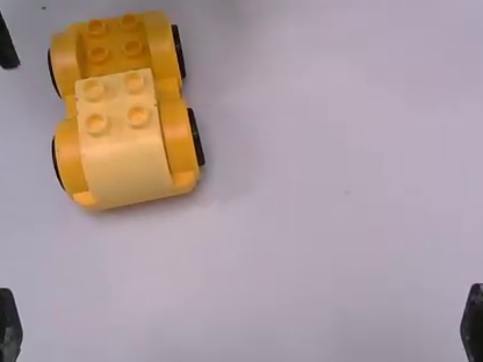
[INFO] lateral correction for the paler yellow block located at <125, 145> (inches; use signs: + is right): -1.8
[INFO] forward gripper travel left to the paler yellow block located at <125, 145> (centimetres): 8.7
